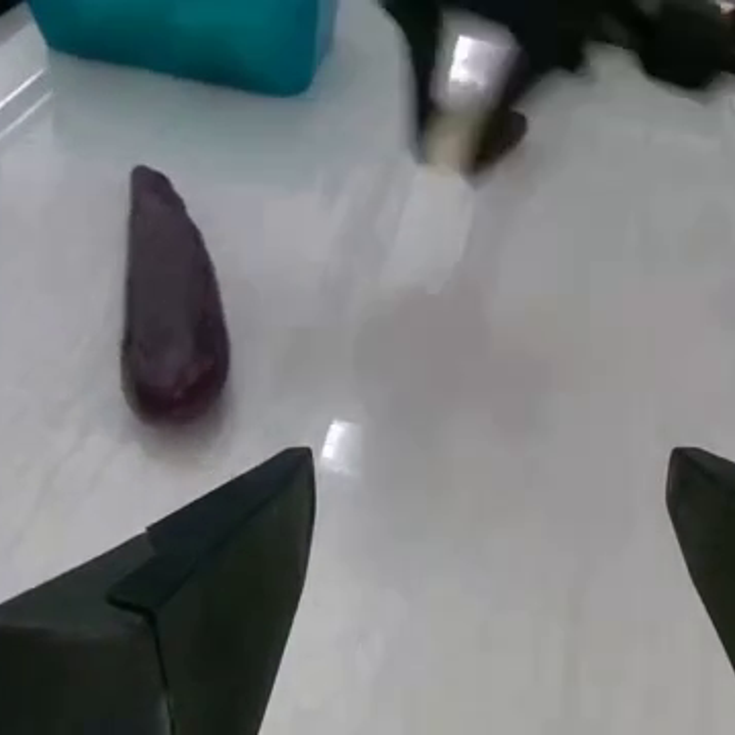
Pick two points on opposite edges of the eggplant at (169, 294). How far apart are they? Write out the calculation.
Actual size: about 3.6 cm
Edge pixels: (125, 294), (219, 294)
Apparent size = 219 - 125 = 94 px
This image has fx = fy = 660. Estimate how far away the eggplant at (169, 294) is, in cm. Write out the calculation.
Distance = focal length * actual size / apparent size = 660 * 3.6 / 94 = 25.3 cm
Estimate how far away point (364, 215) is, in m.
0.364
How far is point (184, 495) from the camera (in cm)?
24.4
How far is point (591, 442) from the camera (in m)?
0.291
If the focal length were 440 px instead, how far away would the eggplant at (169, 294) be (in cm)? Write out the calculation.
Distance = focal length * actual size / apparent size = 440 * 3.6 / 94 = 16.9 cm
